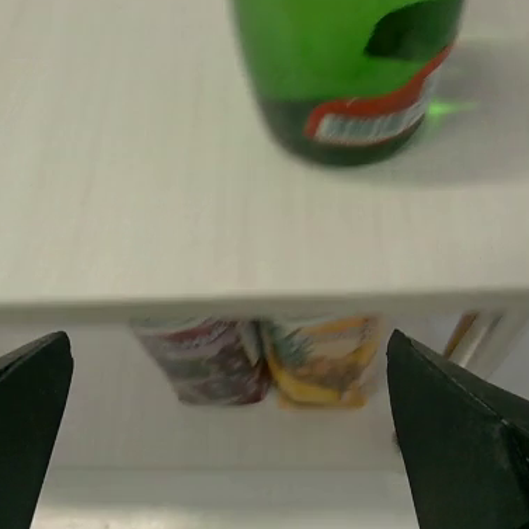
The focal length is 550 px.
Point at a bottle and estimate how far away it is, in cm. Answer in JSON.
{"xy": [354, 44], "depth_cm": 14.4}
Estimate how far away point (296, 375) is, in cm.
35.6
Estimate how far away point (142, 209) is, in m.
0.192
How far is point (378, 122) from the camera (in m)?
0.167
